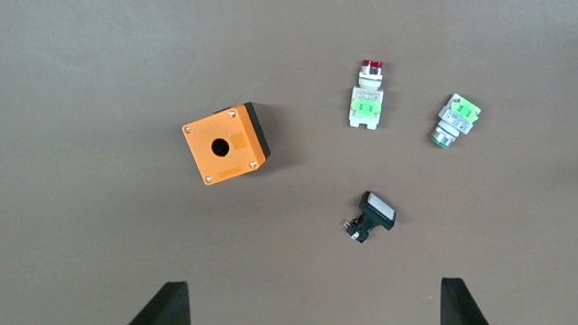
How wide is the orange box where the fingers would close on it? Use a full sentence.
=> The breadth of the orange box is about 84 millimeters.
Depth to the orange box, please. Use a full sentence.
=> The distance between the lens and the orange box is 509 millimeters.
